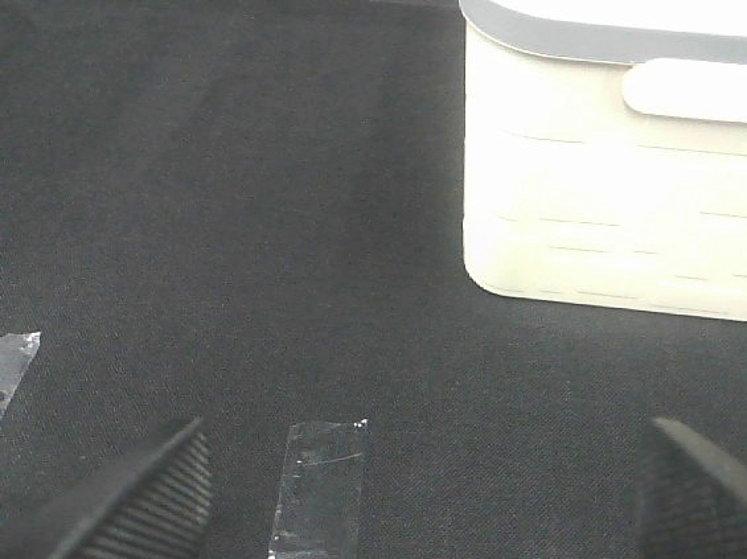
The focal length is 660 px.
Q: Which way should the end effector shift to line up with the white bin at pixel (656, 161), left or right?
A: Right
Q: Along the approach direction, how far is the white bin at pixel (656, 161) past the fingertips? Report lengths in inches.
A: 8.7 inches
